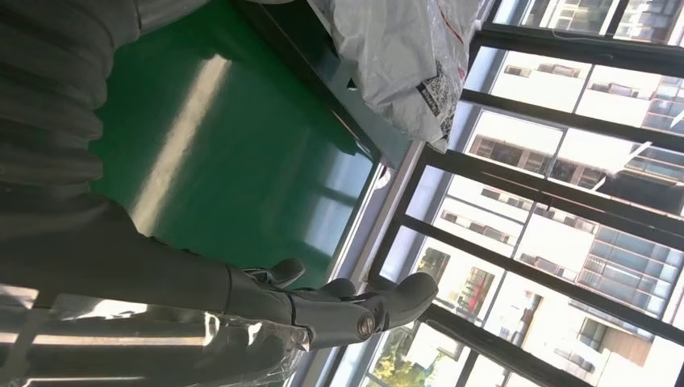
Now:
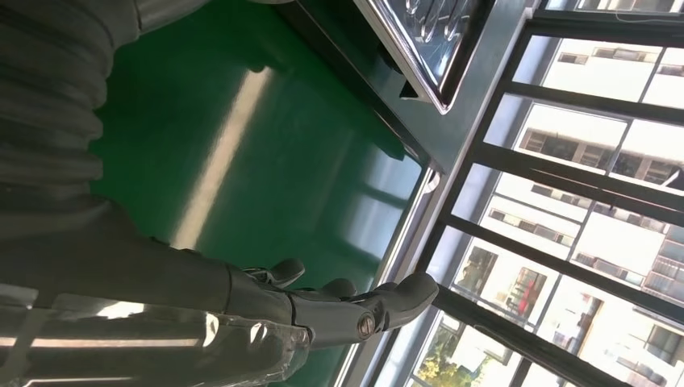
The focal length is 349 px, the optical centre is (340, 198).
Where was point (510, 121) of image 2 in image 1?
[461, 126]
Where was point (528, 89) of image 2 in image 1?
[478, 96]
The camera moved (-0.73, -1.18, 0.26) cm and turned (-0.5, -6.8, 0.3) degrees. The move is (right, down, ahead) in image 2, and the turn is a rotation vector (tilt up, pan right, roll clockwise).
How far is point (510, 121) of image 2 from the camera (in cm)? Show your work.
In image 1: (461, 126)
Lens distortion: small
Corrected for the turn = (461, 126) rotated by (0.5, 6.8, -0.3) degrees = (509, 118)
Disparity in y = 118 − 121 = -3 px, too small to triangulate
Estimated depth ≈ 232.5 cm
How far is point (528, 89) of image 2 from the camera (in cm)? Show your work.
In image 1: (478, 96)
Lens distortion: small
Corrected for the turn = (478, 96) rotated by (0.5, 6.8, -0.3) degrees = (528, 86)
Disparity in y = 86 − 89 = -3 px, too small to triangulate
Estimated depth ≈ 232.9 cm
